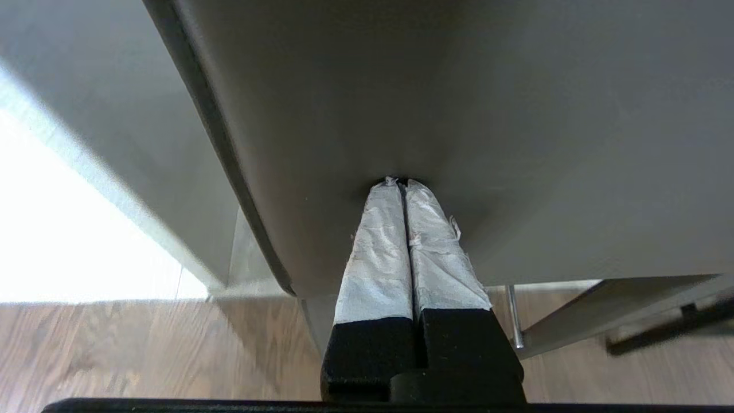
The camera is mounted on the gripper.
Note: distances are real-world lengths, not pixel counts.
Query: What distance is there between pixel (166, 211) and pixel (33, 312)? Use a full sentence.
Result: The distance from pixel (166, 211) to pixel (33, 312) is 488 mm.
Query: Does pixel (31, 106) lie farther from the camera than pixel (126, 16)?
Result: no
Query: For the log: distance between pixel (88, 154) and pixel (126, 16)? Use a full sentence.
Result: distance from pixel (88, 154) to pixel (126, 16) is roughly 165 mm
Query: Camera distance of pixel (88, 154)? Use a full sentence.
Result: Pixel (88, 154) has a depth from the camera of 344 mm.
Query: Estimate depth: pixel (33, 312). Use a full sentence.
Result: The depth of pixel (33, 312) is 724 mm.
